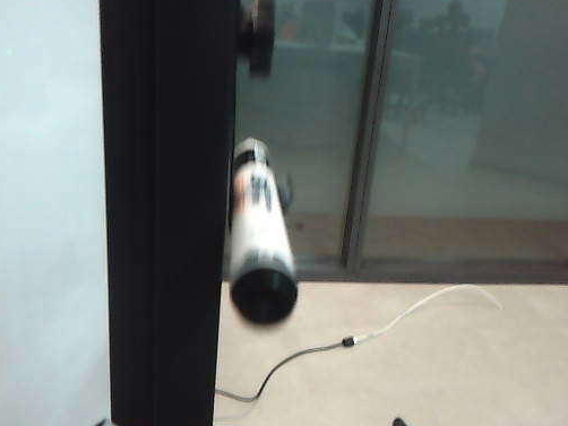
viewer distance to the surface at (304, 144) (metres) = 1.699
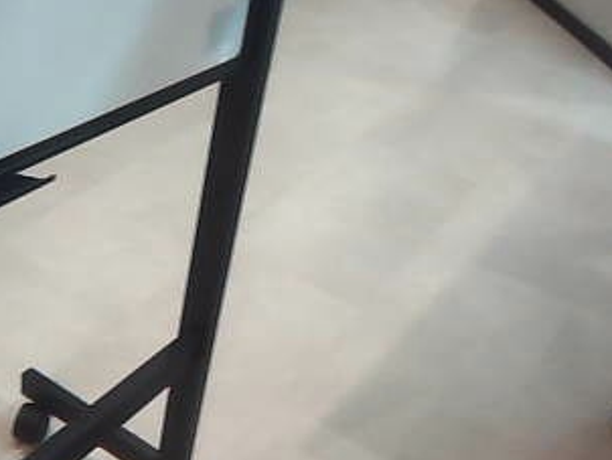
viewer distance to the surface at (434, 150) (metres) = 2.285
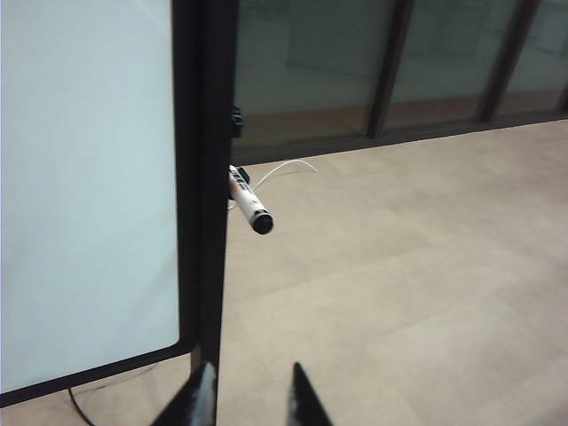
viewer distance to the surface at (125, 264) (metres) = 0.314
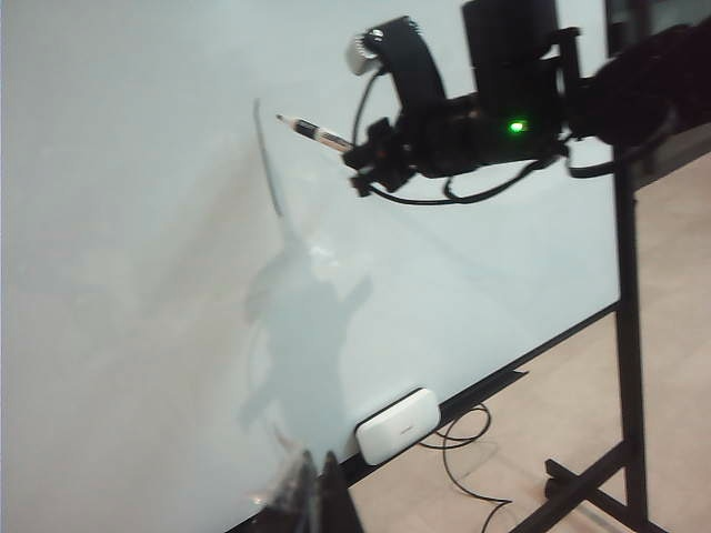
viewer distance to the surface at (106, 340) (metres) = 0.520
